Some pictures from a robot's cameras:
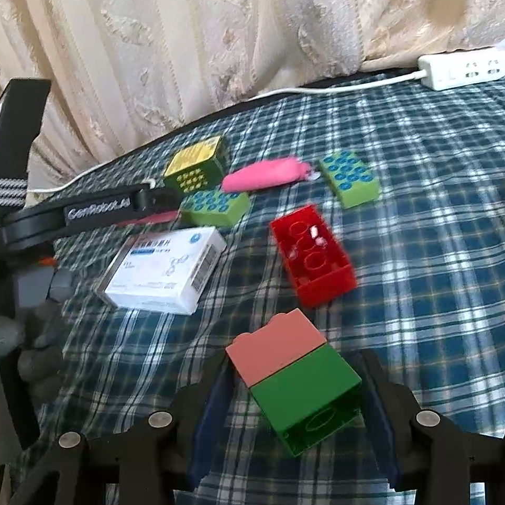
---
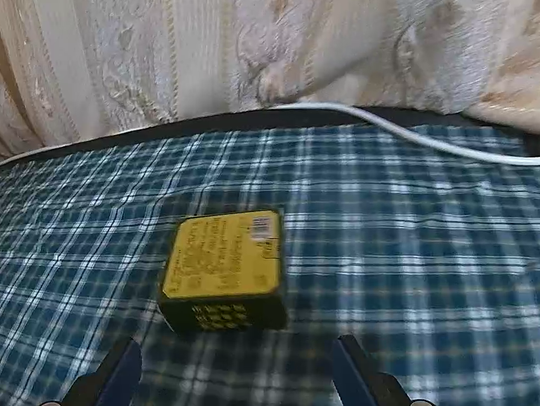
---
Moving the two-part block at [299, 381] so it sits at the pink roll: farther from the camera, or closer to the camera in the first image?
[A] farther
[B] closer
A
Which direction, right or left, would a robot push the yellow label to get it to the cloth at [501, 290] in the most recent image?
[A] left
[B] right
B
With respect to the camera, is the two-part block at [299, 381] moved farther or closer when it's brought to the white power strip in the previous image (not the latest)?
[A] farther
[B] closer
A
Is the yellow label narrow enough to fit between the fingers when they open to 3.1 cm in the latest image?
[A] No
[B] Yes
A
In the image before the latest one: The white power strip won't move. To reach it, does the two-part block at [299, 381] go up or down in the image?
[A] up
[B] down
A
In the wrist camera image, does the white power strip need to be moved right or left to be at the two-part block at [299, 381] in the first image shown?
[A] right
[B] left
B
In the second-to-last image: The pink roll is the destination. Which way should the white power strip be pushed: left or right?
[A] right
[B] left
B
